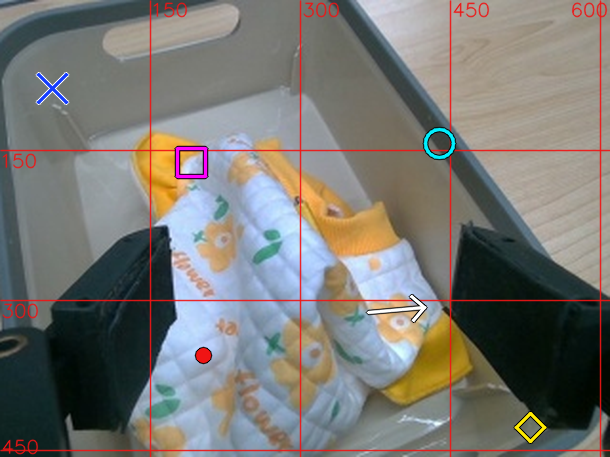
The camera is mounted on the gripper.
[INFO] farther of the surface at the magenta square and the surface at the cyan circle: the surface at the magenta square
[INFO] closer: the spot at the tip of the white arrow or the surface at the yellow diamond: the surface at the yellow diamond
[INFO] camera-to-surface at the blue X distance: 22.7 cm
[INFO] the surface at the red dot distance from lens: 16.3 cm
